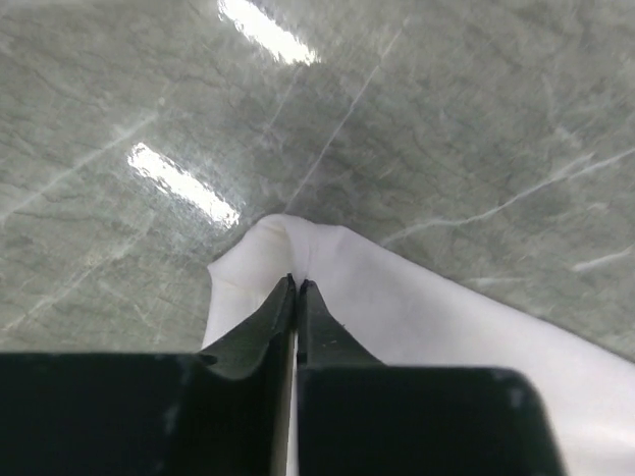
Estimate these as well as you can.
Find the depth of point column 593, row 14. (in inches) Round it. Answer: 6 in
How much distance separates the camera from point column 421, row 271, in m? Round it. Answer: 0.17 m
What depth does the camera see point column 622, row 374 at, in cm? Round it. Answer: 19 cm
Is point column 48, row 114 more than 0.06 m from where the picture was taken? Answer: Yes
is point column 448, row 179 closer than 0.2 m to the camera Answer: Yes
